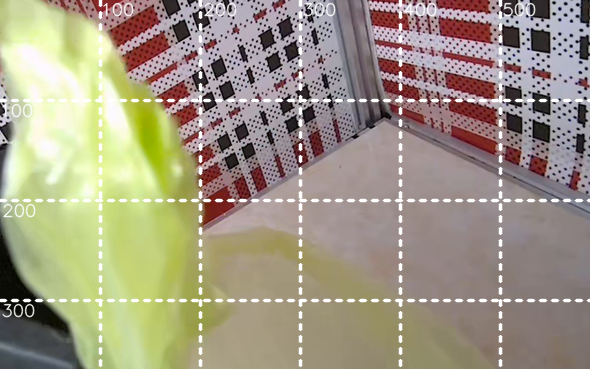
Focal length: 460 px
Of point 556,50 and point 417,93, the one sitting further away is point 417,93.
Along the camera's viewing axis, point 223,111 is 68.9 centimeters out.
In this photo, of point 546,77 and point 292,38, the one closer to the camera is point 546,77.
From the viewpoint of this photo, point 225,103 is 68.5 centimeters away.
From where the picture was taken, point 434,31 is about 63.9 centimeters away.
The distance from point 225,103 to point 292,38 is 12.9 centimeters.
